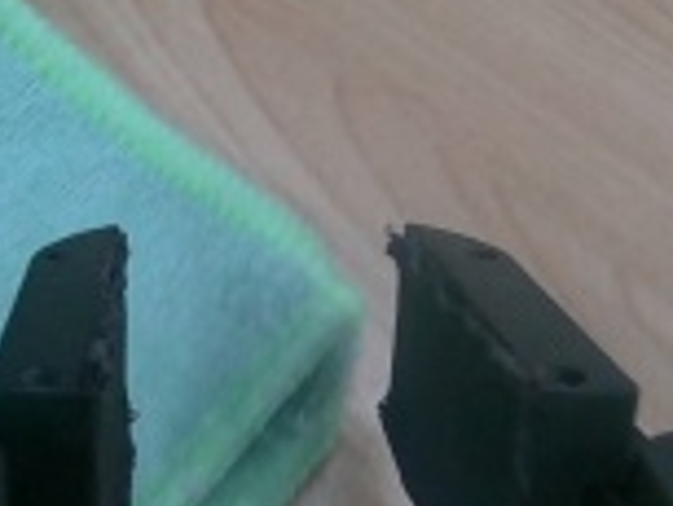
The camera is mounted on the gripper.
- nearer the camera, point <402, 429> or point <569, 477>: Point <569, 477>.
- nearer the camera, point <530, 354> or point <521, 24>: Point <530, 354>.
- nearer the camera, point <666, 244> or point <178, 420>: Point <178, 420>.
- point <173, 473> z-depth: 103 millimeters.
